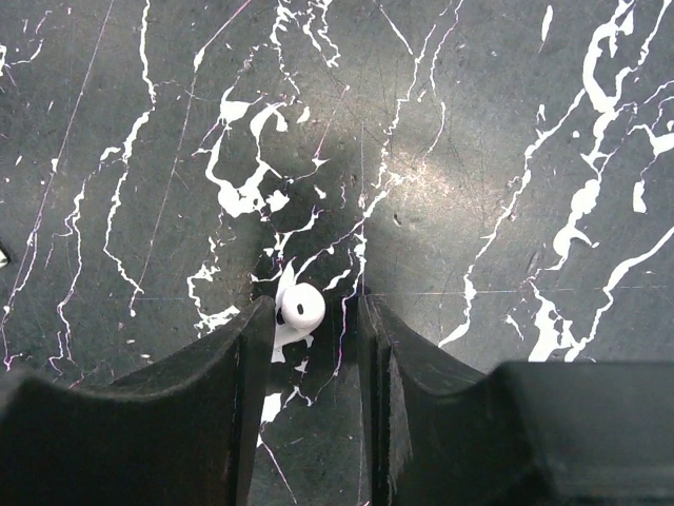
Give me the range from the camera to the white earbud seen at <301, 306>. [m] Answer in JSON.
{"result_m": 0.153}

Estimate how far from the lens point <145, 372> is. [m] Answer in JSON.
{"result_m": 0.078}

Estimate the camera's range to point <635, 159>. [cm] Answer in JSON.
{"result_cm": 14.5}

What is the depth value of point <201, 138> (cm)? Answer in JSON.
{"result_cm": 14.3}

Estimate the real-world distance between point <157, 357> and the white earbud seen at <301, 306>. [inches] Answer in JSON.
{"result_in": 2.4}

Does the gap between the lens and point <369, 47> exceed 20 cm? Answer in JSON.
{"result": false}

